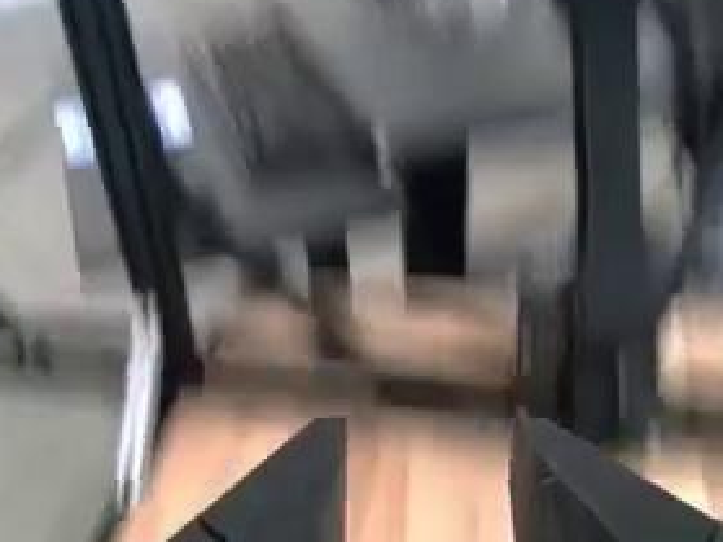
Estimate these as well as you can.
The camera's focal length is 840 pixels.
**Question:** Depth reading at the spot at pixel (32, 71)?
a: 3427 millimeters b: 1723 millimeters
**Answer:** a: 3427 millimeters

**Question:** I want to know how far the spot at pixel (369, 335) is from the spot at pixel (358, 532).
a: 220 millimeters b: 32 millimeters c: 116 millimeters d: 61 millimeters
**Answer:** a: 220 millimeters

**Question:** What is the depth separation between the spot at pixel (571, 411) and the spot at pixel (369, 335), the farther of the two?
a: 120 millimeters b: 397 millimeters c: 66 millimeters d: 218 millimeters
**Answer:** a: 120 millimeters

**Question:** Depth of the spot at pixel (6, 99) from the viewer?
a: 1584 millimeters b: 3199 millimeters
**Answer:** b: 3199 millimeters

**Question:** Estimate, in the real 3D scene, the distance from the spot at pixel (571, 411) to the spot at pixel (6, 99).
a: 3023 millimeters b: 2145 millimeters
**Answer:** a: 3023 millimeters

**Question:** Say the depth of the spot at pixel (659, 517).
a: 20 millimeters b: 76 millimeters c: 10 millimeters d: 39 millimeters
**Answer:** b: 76 millimeters

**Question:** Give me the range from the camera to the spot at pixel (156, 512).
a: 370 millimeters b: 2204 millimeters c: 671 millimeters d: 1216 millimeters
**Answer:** c: 671 millimeters

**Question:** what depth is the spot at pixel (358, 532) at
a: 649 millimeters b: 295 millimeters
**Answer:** a: 649 millimeters

